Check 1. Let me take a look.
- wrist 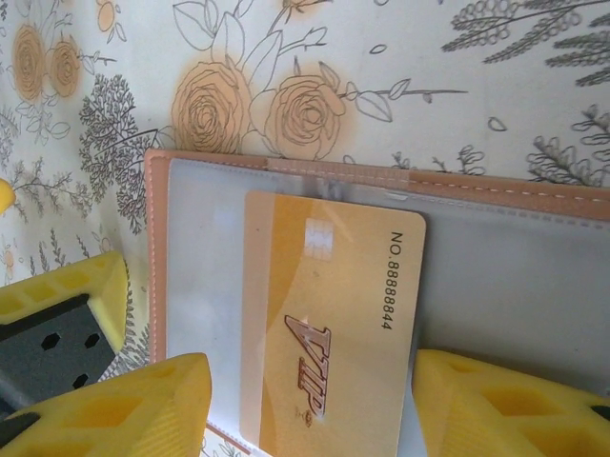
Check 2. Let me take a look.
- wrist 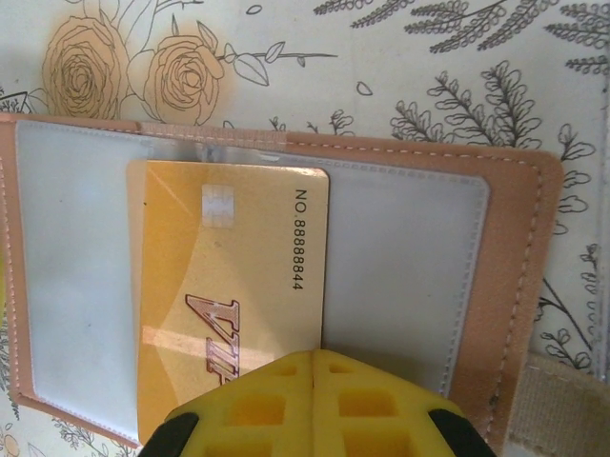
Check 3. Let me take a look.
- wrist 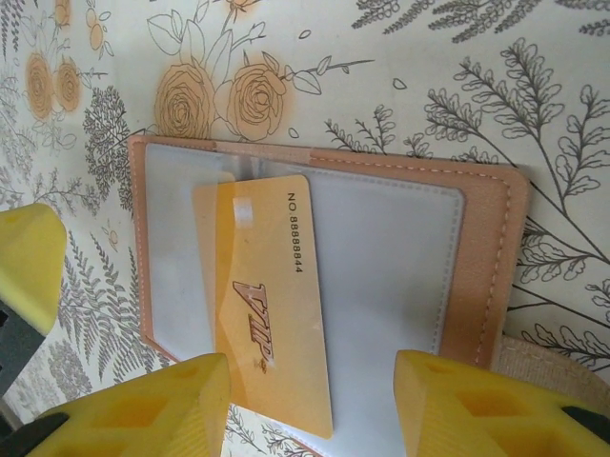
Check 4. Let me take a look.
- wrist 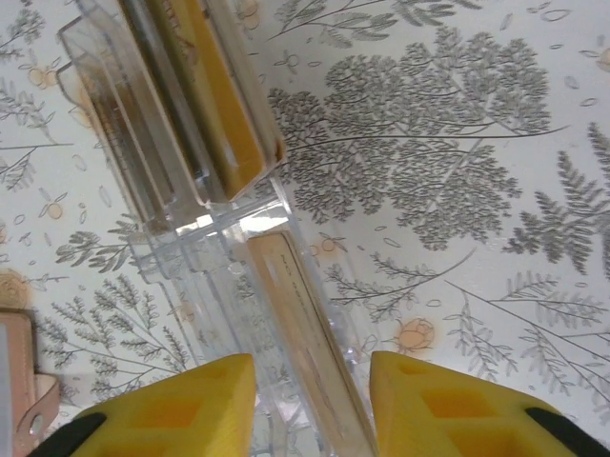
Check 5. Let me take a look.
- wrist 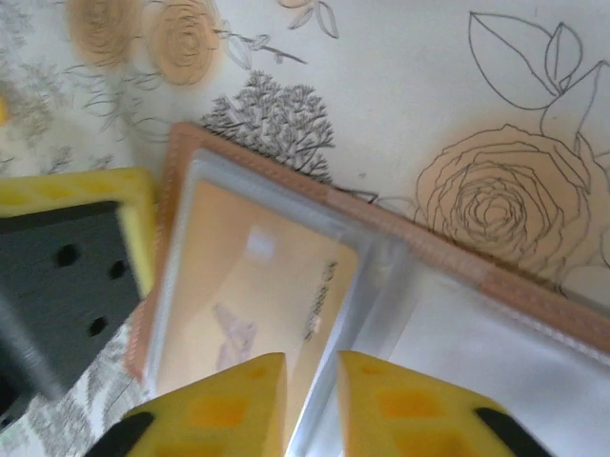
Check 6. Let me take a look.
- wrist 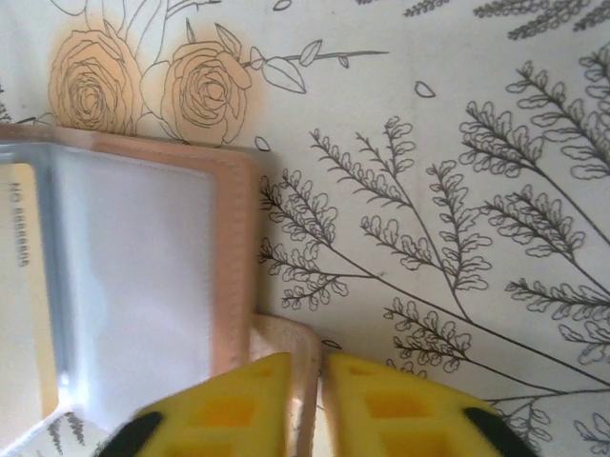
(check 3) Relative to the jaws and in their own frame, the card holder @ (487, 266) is 1.7 inches right, 0.9 inches up and 0.4 inches forward.
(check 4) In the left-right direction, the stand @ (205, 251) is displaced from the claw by 2.3 inches left.
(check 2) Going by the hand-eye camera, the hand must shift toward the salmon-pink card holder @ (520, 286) up.
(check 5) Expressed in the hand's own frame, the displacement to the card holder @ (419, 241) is 1.1 inches right, 1.1 inches up and 0.5 inches forward.
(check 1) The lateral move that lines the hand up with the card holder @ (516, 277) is 1.7 inches right.
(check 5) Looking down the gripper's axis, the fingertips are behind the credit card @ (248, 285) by 1.3 inches.
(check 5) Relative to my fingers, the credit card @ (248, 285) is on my left.
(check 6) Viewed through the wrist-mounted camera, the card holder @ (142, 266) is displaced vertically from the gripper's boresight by 0.7 inches up.
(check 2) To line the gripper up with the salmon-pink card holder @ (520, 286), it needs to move 1.7 inches right.
